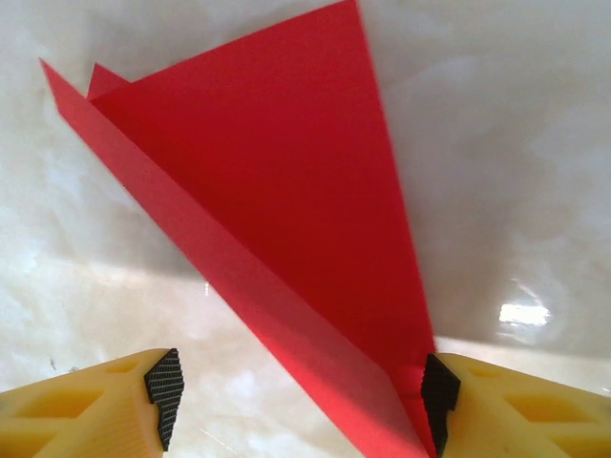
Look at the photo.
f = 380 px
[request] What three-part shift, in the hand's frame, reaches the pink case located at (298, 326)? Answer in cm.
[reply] I don't see a pink case.
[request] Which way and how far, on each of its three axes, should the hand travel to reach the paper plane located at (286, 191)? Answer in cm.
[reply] left 0.4 centimeters, then up 3.8 centimeters, then forward 2.4 centimeters
